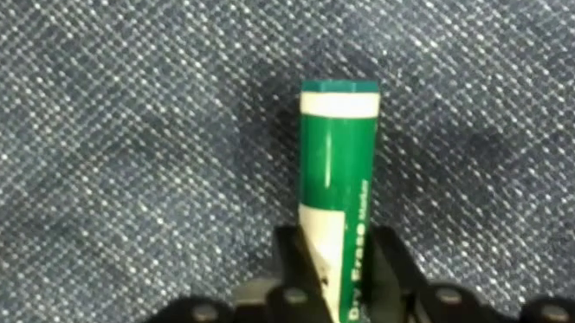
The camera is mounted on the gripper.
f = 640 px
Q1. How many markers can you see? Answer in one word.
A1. One

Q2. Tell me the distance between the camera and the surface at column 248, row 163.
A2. 18.8 cm.

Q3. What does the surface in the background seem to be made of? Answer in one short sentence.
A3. It seems to be made of woven fabric.

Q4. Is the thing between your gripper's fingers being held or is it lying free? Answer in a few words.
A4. Held between the fingers

